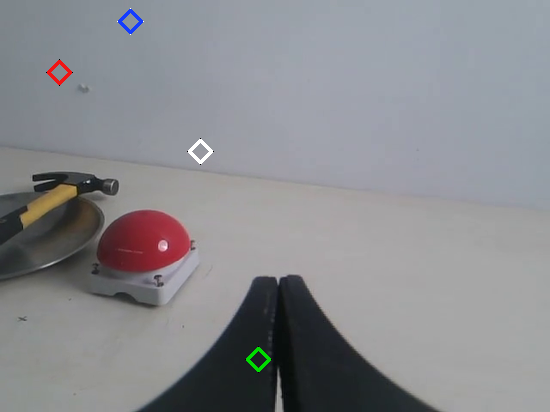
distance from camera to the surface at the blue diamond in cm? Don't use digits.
Sixty-six centimetres.

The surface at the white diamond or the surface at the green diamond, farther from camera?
The surface at the white diamond.

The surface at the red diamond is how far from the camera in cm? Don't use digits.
Seventy-three centimetres.

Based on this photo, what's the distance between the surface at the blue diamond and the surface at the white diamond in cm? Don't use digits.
Twenty-three centimetres.

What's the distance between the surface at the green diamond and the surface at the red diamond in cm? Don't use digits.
Seventy-eight centimetres.

